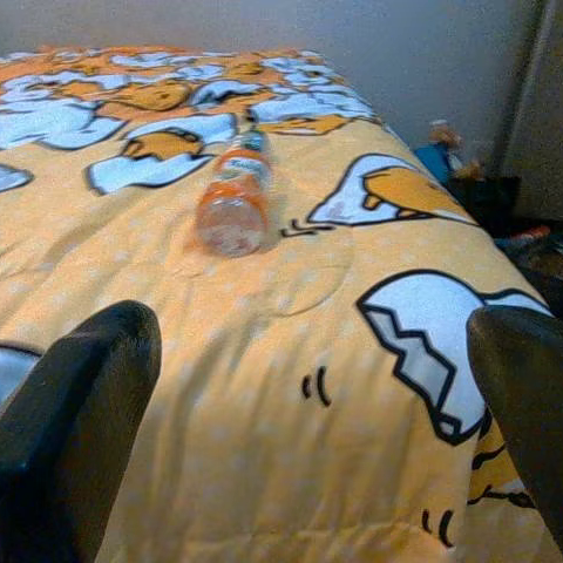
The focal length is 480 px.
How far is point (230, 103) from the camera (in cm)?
72.7
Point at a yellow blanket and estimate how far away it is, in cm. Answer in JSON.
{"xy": [316, 428], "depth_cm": 29.2}
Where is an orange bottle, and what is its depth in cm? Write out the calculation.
Location: (232, 208)
Edge pixels: (205, 191), (265, 194)
Span in pixels = sqrt((265 - 205)**2 + (194 - 191)**2) = 60 px
Actual span ~ 4.6 cm
Distance = focal length * actual span / span in pixels = 480 * 4.6 / 60 = 36.8 cm
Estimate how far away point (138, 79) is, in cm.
94.4
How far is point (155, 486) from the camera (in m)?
0.29
